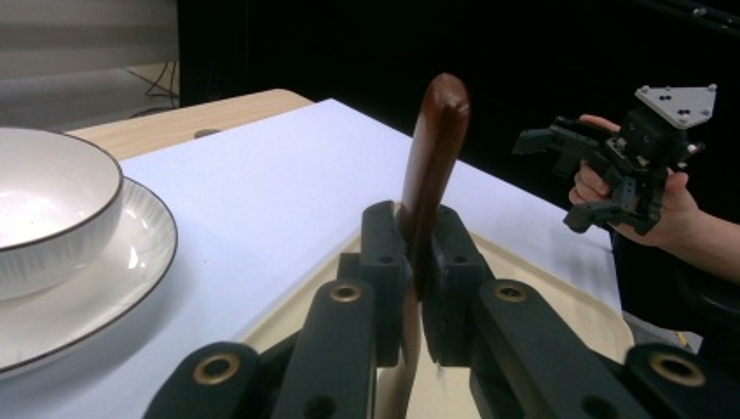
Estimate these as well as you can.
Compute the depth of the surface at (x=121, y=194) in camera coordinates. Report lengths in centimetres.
About 22.1 cm from the camera.
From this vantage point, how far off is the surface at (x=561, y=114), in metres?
The camera is 1.117 m from the surface at (x=561, y=114).
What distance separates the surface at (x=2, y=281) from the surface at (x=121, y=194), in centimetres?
About 6.7 cm.
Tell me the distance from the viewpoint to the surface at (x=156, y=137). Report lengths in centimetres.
Depth: 44.4 cm.
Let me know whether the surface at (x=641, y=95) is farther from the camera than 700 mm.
no
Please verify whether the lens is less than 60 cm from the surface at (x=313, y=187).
yes
